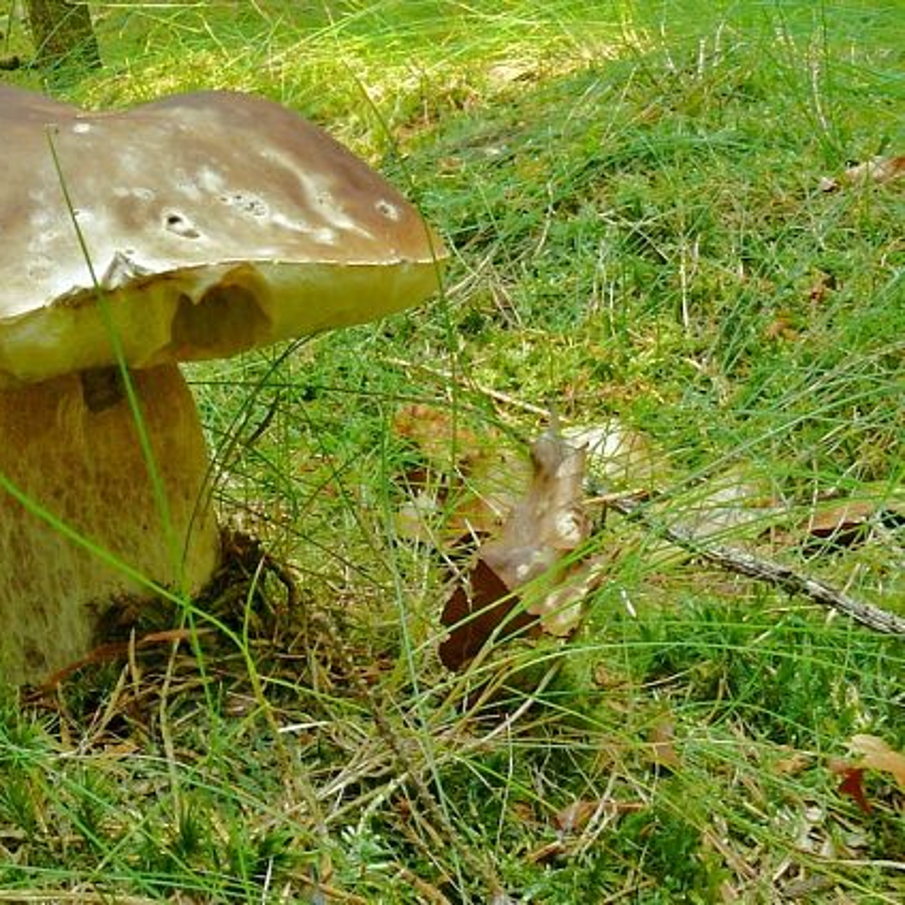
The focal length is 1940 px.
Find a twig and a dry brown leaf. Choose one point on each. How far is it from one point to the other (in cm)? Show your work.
Twig: pixel (760, 568), depth: about 44.8 cm
Dry brown leaf: pixel (528, 560), depth: about 43.6 cm
Gap in the image plane: about 5.6 cm
Depth gap = 44.8 - 43.6 = 1.2 cm
Straight-line distance = sqrt(gap in the image plane^2 + depth gap^2) = sqrt(5.6^2 + 1.2^2) = 5.7 cm
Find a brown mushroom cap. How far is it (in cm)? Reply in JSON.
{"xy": [1, 225], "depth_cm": 37.3}
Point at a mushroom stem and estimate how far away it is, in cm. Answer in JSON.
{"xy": [88, 498], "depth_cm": 44.3}
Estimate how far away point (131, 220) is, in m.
0.37
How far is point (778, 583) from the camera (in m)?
0.44
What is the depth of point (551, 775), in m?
0.41
